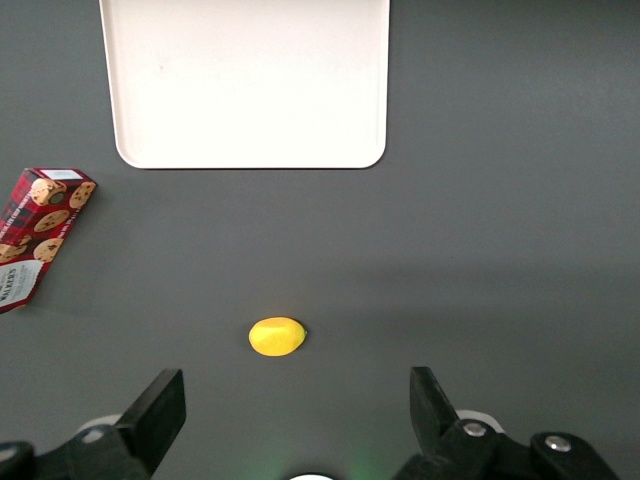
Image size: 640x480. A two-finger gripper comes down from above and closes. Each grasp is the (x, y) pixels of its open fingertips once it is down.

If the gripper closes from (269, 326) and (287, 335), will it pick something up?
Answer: No

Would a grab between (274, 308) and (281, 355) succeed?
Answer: Yes

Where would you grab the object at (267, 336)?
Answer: [[276, 306], [282, 358]]

